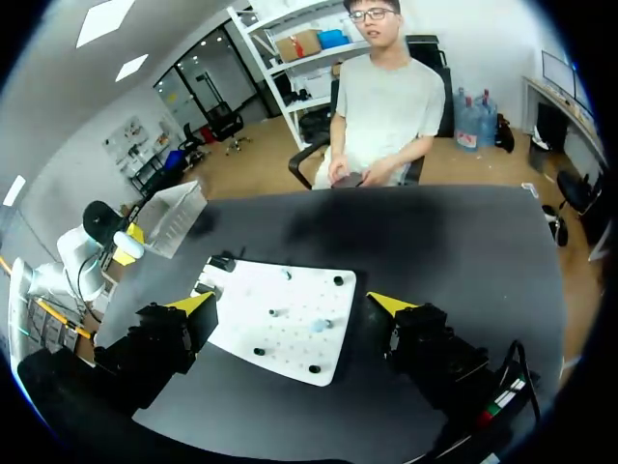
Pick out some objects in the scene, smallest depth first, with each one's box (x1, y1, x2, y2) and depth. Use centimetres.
white perforated board: [195, 260, 356, 387]; 25.7 cm
white plastic basket: [137, 181, 208, 259]; 46.2 cm
white metal shelf: [286, 97, 331, 113]; 156.5 cm
black office chair: [207, 102, 252, 156]; 293.9 cm
black office chair: [179, 123, 205, 154]; 357.6 cm

